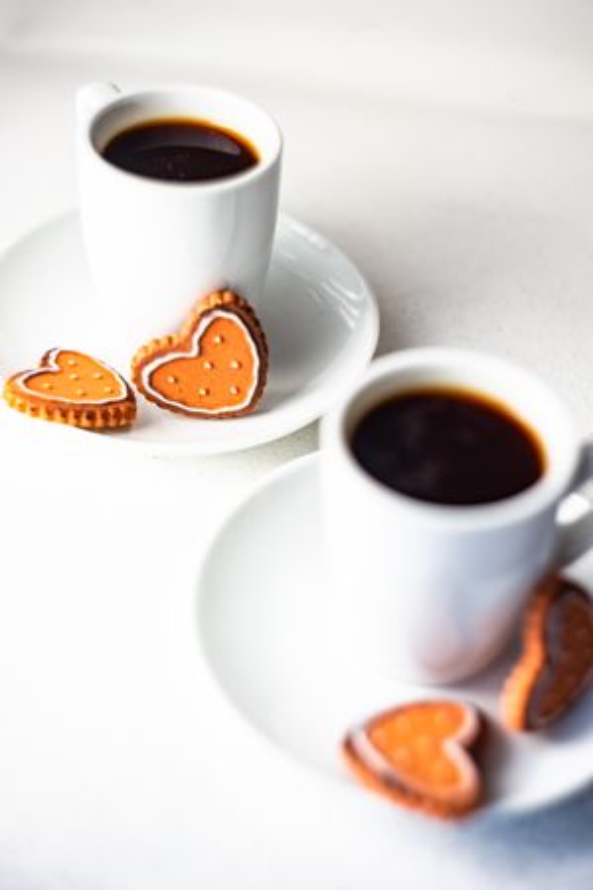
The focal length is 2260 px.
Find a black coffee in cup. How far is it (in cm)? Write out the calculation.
Location: (447, 447)
Edges: (354, 434), (544, 461)
Size in pixels = sqrt((544 - 354)^2 + (461 - 434)^2) = 192 px
Physical size ≈ 5.0 cm
Distance from the camera = focal length * physical size / size in pixels = 2260 * 5.0 / 192 = 58.9 cm
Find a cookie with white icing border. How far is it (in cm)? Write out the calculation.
Location: (420, 756)
Edges: (342, 742), (477, 768)
Size in pixels = sqrt((477 - 342)^2 + (768 - 742)^2) = 137 px
Physical size ≈ 3.5 cm
Distance from the camera = focal length * physical size / size in pixels = 2260 * 3.5 / 137 = 57.7 cm
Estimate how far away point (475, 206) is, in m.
0.876
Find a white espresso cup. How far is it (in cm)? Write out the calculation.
Location: (169, 214)
Edges: (161, 335), (182, 88)
Size in pixels = sqrt((182 - 161)^2 + (335 - 88)^2) = 248 px
Physical size ≈ 7.8 cm
Distance from the camera = focal length * physical size / size in pixels = 2260 * 7.8 / 248 = 71.1 cm
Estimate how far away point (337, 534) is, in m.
0.596
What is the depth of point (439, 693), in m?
0.611
